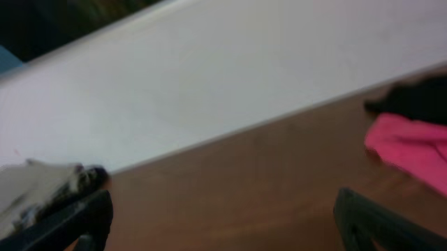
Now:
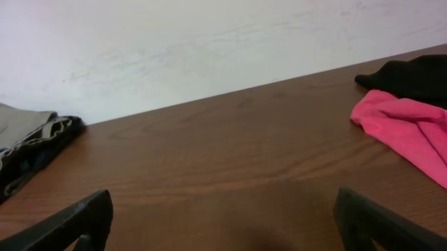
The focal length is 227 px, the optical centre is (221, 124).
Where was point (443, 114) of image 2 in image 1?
out of view
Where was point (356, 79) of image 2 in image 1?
[364, 104]
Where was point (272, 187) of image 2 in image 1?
[295, 225]
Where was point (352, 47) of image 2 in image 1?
[355, 74]
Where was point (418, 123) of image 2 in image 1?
[435, 145]
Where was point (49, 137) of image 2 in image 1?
[75, 188]
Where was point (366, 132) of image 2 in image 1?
[382, 159]
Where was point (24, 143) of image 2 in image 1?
[53, 196]
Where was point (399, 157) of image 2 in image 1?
[421, 183]
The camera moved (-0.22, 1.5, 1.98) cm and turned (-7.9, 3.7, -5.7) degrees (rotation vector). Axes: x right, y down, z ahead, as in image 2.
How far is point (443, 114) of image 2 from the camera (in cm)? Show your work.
In image 1: out of view, so can't triangulate
Depth ≈ 29.4 cm
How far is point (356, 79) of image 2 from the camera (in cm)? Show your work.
In image 1: (364, 104)
Lens distortion: small
Corrected for the turn = (364, 104) rotated by (7.9, -3.7, 5.7) degrees = (349, 87)
Disparity in y = 87 - 79 = 8 px, too small to triangulate
Depth ≈ 49.2 cm
